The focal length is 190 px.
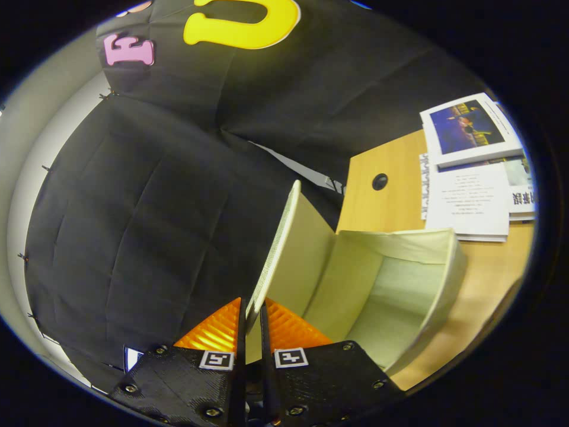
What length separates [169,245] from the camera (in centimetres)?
75.0

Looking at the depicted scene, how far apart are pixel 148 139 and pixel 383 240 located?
1.132 m

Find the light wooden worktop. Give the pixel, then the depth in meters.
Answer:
[389,201], 0.465 meters

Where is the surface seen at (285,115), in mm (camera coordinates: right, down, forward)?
(18, -427, 662)

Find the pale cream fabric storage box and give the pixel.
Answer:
[451, 267]

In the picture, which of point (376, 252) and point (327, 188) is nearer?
point (376, 252)

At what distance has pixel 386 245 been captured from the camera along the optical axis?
28.3cm

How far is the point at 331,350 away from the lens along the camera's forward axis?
0.211 ft

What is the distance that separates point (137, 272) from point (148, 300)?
0.160m

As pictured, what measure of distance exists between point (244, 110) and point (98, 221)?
90.7cm

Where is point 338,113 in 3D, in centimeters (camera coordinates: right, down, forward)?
(19.3, -37.7, 55.2)

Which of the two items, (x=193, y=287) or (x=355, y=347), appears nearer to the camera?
(x=355, y=347)

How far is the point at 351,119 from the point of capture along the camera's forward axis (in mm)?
554

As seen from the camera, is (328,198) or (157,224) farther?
(328,198)

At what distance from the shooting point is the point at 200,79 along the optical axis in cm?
53.6

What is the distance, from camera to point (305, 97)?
20.97 inches

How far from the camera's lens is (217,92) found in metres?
0.607

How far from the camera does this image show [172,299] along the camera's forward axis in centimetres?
69.2

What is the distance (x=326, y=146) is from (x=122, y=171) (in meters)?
0.988
